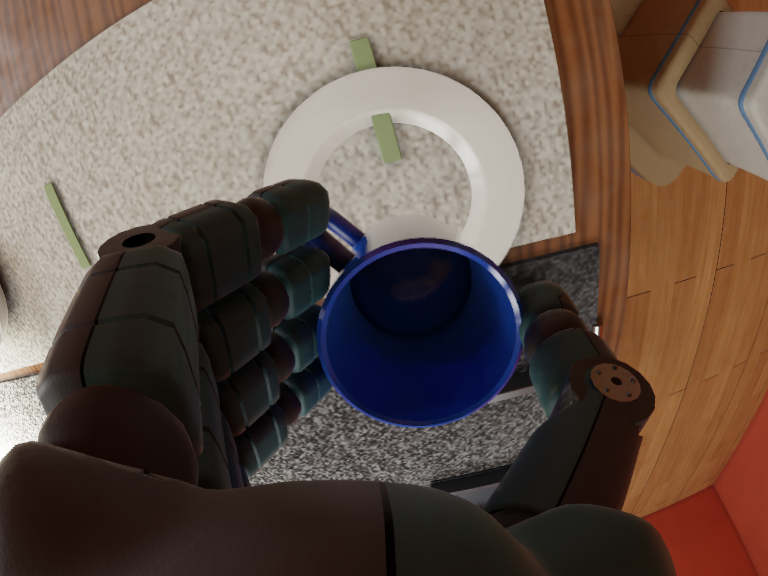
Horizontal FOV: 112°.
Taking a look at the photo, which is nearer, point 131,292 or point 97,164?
point 131,292

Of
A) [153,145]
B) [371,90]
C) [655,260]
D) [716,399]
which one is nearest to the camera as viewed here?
[371,90]

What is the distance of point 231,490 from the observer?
0.04 m

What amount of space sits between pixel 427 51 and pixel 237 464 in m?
0.34

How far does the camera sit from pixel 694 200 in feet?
3.75

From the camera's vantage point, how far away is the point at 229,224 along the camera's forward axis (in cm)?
10.6

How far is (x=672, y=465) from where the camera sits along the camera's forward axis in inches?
82.41

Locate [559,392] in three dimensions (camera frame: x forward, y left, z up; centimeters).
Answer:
(12.0, -5.9, -3.5)

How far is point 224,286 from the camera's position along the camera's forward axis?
0.11 meters

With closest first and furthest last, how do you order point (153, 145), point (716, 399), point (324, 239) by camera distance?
point (324, 239) < point (153, 145) < point (716, 399)

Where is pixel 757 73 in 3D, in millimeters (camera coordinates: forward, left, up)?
(360, -603, 346)

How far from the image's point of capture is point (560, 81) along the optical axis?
12.65 inches

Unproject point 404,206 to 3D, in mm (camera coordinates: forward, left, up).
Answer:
(382, -20, 80)

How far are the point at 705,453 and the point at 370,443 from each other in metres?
3.05

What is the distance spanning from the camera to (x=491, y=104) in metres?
0.33

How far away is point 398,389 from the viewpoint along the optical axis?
20.1 centimetres

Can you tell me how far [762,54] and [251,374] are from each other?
0.82 meters

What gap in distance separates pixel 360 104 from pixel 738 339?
2.32 m

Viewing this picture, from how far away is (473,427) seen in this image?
0.55 m

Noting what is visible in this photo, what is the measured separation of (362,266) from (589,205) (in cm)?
34.0

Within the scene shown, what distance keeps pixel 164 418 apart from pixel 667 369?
6.996 feet

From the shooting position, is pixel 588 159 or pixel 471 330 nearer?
pixel 471 330
